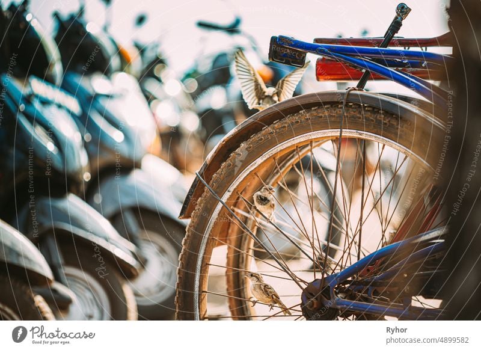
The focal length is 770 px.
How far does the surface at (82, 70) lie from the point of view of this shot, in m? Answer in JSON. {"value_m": 1.62}
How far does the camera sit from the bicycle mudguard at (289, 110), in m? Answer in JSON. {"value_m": 1.37}
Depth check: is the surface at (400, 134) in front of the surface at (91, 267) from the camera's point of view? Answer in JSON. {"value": true}
